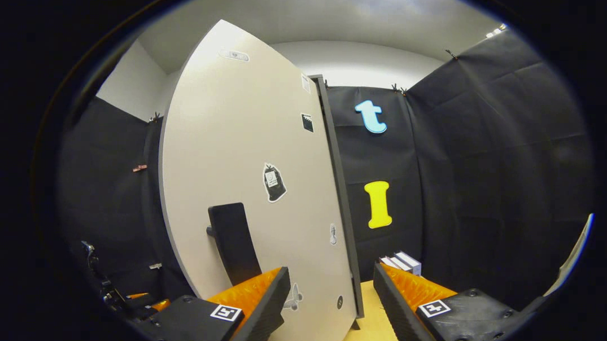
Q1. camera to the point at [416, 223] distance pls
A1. about 0.876 m

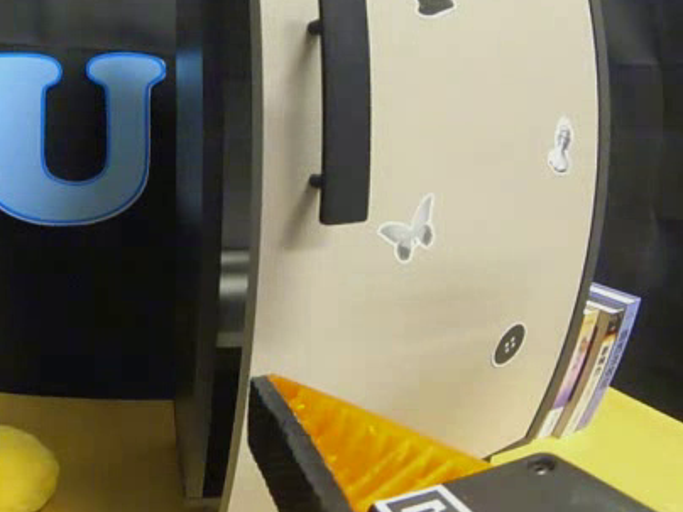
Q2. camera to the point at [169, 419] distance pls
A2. about 0.810 m

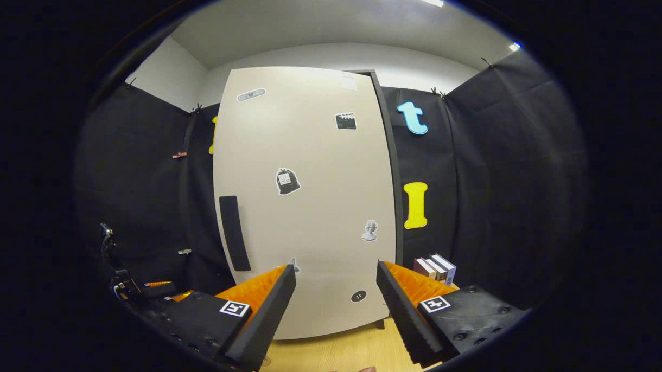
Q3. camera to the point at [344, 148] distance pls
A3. about 0.323 m

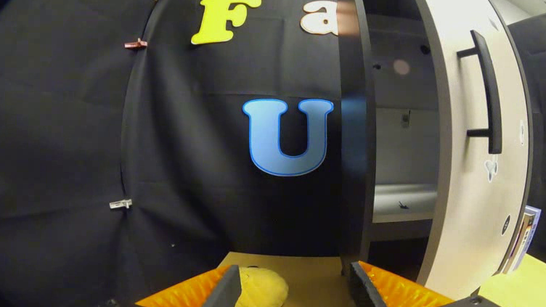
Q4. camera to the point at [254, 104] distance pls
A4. about 0.802 m

